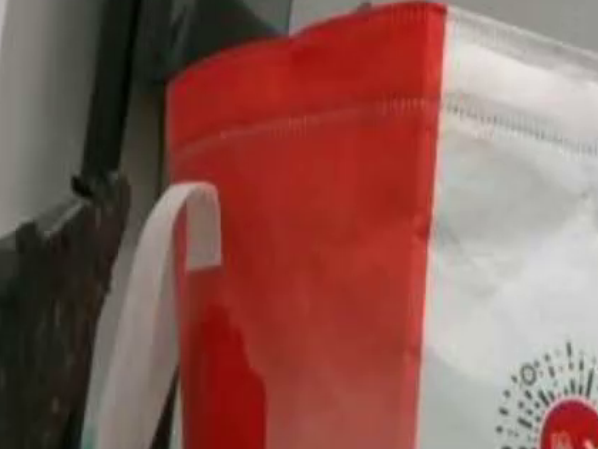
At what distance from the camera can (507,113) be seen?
21.0 cm

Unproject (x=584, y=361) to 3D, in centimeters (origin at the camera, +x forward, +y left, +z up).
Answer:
(19.6, -8.3, -3.0)

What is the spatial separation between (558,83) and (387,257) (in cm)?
7.0

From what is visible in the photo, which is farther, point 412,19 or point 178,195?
point 178,195

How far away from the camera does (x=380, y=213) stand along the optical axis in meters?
0.21

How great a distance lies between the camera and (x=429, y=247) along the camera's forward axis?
0.20m

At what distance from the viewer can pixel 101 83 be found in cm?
100.9

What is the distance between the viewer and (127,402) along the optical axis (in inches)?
9.99

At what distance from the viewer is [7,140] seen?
937 mm

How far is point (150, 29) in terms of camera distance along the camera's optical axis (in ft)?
2.75

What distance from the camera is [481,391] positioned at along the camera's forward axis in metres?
0.19

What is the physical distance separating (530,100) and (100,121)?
871 millimetres

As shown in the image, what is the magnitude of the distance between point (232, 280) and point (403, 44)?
0.09 meters

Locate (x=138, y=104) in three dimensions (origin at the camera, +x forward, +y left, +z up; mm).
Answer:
(1056, 237, 135)

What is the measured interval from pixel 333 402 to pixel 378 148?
0.06 m

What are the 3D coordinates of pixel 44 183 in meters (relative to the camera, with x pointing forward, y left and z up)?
(1.035, 0.365, 0.046)

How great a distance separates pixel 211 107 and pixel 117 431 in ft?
0.31

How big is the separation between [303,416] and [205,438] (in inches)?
1.97

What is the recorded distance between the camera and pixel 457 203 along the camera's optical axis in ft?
0.67
